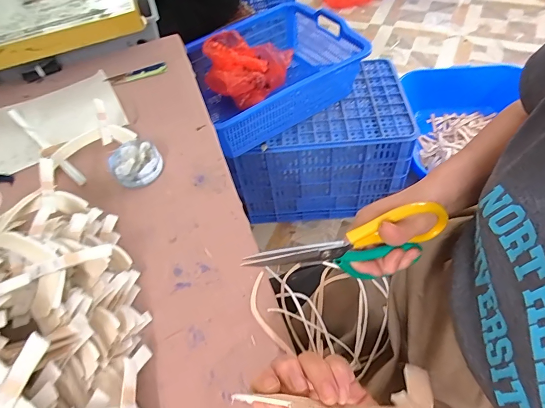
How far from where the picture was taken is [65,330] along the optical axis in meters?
0.311

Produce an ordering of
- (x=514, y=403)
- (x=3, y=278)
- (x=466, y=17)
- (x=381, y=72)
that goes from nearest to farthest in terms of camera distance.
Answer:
(x=514, y=403) < (x=3, y=278) < (x=381, y=72) < (x=466, y=17)

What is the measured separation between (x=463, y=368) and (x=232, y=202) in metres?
0.312

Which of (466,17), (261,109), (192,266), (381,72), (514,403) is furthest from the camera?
(466,17)

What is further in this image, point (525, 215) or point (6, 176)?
point (6, 176)

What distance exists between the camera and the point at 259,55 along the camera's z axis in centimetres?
100.6

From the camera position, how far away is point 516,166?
0.267m

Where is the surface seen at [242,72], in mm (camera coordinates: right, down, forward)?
(-85, -373, 971)

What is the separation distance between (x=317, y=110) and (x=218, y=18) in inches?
18.48

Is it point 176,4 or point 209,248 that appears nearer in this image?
point 209,248

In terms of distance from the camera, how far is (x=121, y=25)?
64.9cm

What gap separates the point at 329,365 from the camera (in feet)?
0.805

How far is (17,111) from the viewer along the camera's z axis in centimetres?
61.8

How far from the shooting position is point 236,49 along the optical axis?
1044 mm

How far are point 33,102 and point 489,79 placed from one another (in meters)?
1.536

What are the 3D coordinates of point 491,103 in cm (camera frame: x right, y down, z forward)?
(88.8, -40.6, 138.1)

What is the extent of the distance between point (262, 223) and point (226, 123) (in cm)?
54.5

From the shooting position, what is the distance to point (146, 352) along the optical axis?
352mm

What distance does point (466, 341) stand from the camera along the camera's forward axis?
11.43 inches

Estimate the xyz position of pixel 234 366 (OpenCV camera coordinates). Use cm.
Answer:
(-3.8, 16.2, 34.5)

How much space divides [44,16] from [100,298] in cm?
61.2

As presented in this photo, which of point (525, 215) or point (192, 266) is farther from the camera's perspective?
point (192, 266)

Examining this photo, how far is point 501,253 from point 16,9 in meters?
0.909
